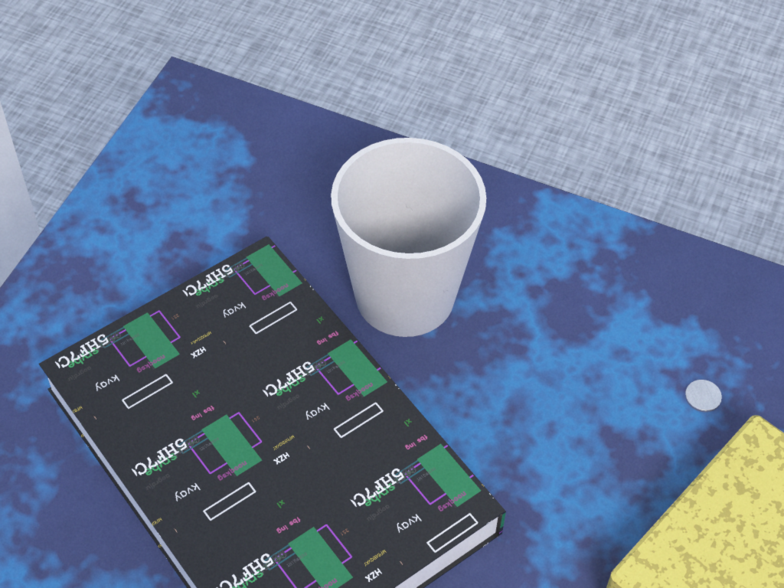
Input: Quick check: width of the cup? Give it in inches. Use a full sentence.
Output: The cup is approximately 2.7in in width.
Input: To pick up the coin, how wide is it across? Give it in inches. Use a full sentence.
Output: The true width of the coin is 0.7in.
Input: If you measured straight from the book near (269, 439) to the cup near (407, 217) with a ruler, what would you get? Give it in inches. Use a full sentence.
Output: The book near (269, 439) and the cup near (407, 217) sit about 5.6in from each other.
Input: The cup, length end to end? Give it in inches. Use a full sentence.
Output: At its longest, the cup measures roughly 3.9in.
